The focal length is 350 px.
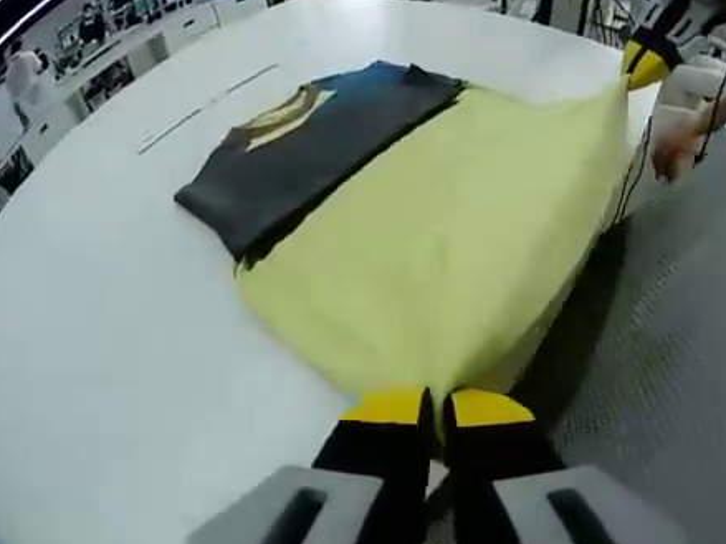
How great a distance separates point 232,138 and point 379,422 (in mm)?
401

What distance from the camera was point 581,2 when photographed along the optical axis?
1.064 meters

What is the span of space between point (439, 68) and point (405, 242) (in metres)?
0.312

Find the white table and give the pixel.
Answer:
(103, 348)

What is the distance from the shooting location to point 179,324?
265 millimetres

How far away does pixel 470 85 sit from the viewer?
37.2 centimetres

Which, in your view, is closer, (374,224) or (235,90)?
(374,224)

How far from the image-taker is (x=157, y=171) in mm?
412

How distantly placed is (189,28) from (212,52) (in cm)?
165.9

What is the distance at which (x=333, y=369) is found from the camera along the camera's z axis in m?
0.218

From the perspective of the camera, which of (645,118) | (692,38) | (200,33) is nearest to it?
(692,38)

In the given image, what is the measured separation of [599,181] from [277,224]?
0.250 metres

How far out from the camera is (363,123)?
35.5 centimetres

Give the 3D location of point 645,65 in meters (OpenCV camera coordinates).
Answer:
(0.239, -0.181, 0.189)

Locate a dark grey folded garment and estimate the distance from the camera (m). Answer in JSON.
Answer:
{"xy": [310, 149], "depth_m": 0.345}

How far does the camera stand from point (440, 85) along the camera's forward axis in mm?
377

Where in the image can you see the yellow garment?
[442,240]

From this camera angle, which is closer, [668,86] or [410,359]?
[410,359]

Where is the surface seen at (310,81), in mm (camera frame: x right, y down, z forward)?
(-89, -274, 458)

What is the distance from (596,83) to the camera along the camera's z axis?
35.3cm
